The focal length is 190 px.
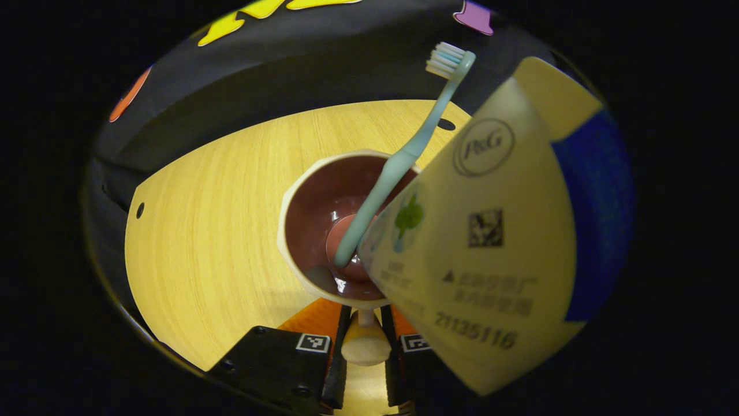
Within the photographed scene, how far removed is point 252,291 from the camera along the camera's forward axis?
277 millimetres

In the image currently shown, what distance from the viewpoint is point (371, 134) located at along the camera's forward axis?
0.387 m

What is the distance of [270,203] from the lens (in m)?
0.365

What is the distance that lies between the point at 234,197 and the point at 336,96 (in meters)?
0.366

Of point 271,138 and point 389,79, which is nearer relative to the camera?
point 389,79

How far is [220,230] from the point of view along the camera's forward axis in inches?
12.86

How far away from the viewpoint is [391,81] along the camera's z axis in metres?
0.305

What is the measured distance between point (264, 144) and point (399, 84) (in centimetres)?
37.2

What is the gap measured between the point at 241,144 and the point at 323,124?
0.248m

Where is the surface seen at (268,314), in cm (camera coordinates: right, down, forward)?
(-18.5, 21.9, 25.9)

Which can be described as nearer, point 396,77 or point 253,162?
point 396,77

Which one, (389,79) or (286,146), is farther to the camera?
(286,146)

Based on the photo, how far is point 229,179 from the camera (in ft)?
1.260

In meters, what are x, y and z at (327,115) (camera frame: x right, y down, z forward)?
(-0.095, -0.263, 0.380)

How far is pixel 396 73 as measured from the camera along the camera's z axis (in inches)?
11.17

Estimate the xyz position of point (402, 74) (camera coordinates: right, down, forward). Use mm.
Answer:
(76, -336, 285)

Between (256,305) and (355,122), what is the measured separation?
1.625 ft

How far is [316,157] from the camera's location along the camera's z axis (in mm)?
387

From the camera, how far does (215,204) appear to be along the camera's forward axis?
35.6cm

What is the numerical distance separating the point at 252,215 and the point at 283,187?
10.1cm

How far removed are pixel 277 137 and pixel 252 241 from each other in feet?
0.963
